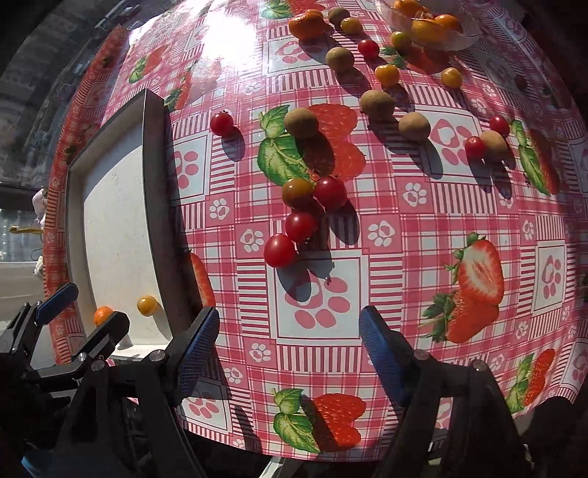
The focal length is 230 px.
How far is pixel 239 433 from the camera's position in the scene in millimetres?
179

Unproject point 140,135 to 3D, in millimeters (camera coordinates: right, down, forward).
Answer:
(-181, -142, 207)

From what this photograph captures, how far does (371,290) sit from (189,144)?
0.213m

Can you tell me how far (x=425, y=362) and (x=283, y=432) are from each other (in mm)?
181

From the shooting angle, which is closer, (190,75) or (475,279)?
(475,279)

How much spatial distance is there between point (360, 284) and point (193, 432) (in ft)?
0.867

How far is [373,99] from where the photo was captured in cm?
13.0

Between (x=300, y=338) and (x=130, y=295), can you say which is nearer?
(x=300, y=338)

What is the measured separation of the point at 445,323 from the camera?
14.0cm

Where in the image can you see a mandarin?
(307, 24)

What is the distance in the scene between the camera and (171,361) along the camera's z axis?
6.8 centimetres

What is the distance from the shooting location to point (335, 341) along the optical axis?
6.34 inches

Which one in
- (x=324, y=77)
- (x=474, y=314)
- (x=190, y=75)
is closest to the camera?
(x=474, y=314)

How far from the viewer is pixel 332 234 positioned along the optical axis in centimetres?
16.2

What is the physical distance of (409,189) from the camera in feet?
0.479

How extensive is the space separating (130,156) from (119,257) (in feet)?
0.407

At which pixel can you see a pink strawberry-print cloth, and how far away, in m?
(422, 228), 0.144 m

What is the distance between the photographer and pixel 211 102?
0.188 metres

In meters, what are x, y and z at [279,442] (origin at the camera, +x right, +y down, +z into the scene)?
(-0.009, 0.194, 0.168)
